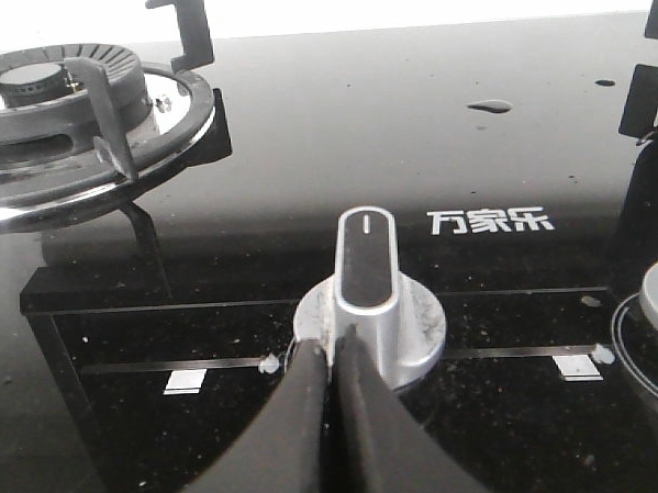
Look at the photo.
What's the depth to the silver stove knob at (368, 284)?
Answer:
129 mm
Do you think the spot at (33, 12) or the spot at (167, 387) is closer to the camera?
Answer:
the spot at (167, 387)
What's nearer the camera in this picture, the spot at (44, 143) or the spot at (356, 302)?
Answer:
the spot at (356, 302)
